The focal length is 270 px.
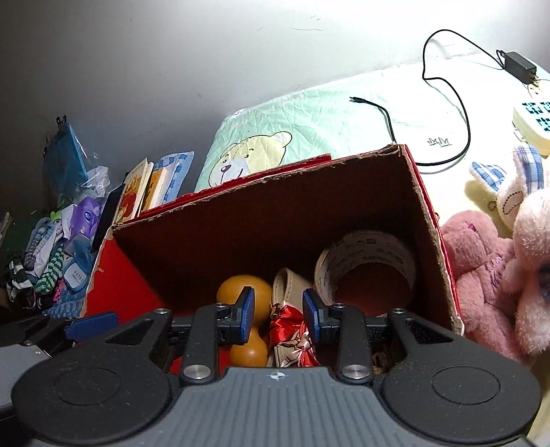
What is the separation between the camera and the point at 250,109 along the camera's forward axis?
0.577 meters

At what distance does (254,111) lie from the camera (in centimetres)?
56.1

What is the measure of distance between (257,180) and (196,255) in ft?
0.423

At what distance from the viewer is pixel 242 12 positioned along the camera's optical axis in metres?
0.408

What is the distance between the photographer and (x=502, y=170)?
0.730 ft

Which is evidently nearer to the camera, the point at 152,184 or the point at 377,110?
the point at 377,110

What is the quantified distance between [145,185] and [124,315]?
36.2cm

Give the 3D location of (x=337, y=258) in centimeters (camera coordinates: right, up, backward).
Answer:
(5.5, -3.1, -23.4)

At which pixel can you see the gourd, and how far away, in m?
(229, 290), 0.242 m

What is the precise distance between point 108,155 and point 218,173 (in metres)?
0.503

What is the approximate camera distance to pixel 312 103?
48.5cm

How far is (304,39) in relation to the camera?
449mm

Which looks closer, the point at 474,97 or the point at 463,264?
the point at 463,264

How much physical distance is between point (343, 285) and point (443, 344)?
0.648 feet

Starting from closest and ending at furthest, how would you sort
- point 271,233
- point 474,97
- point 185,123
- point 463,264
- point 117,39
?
point 463,264
point 271,233
point 474,97
point 117,39
point 185,123

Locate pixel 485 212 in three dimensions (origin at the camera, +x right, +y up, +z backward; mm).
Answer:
(228, 13, -230)

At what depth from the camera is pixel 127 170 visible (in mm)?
750

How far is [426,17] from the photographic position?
1.171 ft
